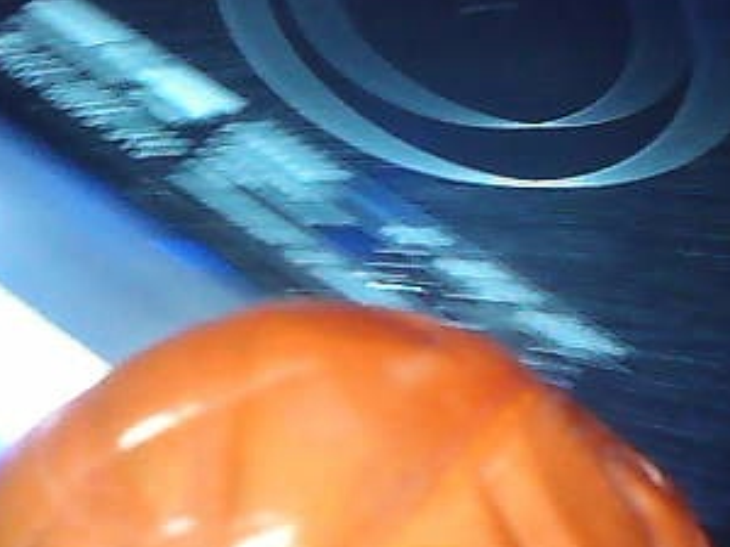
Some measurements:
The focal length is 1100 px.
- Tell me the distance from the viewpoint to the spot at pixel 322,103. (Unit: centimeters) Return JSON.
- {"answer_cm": 30.6}
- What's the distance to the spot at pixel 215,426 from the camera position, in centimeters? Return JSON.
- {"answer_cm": 8.2}
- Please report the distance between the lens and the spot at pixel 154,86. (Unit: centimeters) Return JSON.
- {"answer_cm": 30.1}
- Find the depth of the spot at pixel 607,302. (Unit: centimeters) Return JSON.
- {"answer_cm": 28.3}
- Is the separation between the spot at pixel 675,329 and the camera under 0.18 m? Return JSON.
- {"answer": false}
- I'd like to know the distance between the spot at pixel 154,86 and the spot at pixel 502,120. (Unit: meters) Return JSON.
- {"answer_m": 0.098}
